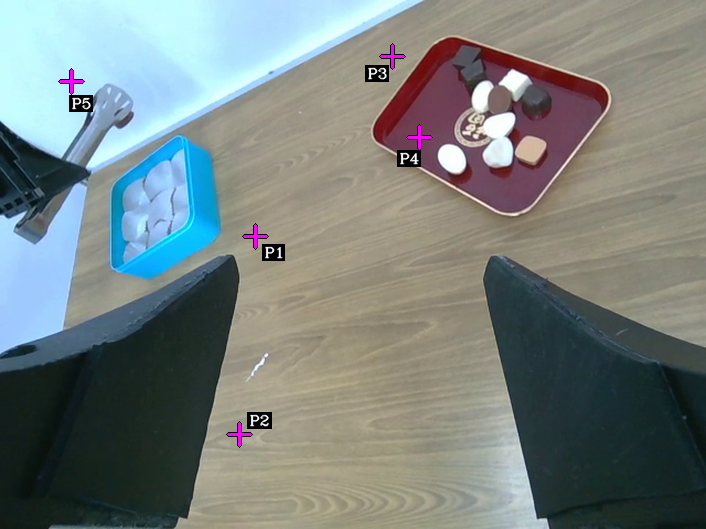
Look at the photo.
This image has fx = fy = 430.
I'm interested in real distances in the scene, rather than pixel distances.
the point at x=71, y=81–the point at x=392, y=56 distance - 19.6 inches
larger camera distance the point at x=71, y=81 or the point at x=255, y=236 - The point at x=71, y=81
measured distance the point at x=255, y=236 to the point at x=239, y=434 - 9.6 inches
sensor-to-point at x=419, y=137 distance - 19.7 inches
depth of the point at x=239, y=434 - 19.2 inches
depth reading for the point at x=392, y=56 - 22.0 inches
